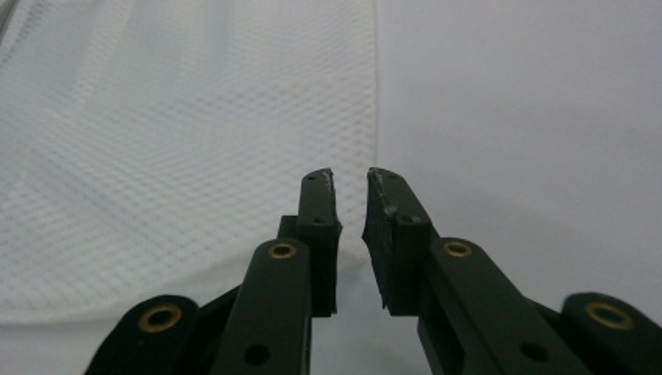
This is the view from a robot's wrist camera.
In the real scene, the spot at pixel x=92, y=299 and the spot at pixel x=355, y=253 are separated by 5 in, point to point.
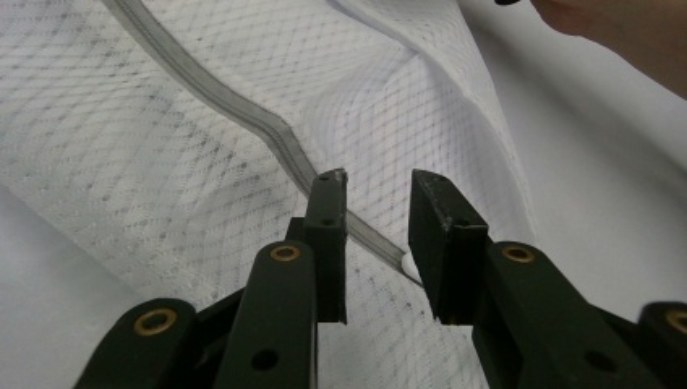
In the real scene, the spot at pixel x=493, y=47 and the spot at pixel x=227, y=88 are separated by 9 in, point to point.
